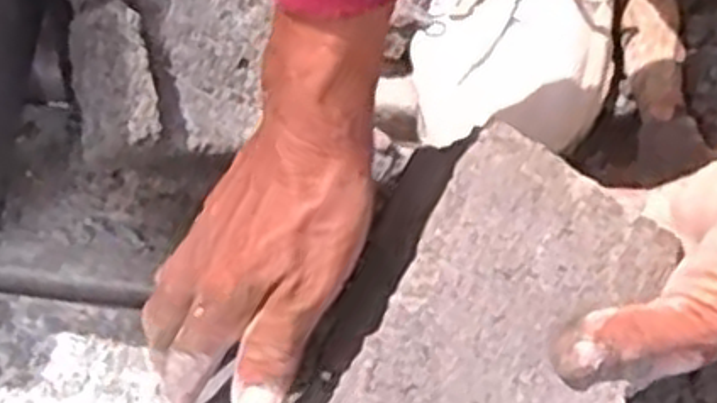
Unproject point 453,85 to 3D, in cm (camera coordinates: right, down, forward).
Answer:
(5.4, -6.6, 62.6)

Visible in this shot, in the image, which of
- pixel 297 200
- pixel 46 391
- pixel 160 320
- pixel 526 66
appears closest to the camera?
pixel 297 200

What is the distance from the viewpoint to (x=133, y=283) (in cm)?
60.0

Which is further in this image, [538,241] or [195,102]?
[195,102]

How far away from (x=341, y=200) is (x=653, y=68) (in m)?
0.281

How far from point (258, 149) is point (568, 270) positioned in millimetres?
145

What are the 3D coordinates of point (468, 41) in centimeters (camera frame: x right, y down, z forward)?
(6.2, -9.1, 62.6)

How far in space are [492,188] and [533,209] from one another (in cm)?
2.1

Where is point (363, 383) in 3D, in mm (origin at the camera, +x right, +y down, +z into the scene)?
(2, 74, 435)

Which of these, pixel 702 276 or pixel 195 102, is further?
pixel 195 102

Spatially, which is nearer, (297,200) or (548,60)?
(297,200)

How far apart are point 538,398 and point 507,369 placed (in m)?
0.019

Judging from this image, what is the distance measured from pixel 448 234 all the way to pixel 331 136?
0.076 meters

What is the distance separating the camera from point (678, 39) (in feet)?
2.106

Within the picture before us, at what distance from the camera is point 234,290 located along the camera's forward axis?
1.451 ft

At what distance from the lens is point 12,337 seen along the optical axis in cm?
56.6

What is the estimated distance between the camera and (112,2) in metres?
0.526

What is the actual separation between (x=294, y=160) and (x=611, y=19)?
291mm

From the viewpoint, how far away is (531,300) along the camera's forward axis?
46.4cm

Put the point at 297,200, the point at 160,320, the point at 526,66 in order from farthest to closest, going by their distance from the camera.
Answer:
the point at 526,66
the point at 160,320
the point at 297,200

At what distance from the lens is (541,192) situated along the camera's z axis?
47.0cm

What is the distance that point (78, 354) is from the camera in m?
0.565

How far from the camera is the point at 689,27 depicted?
0.639 meters
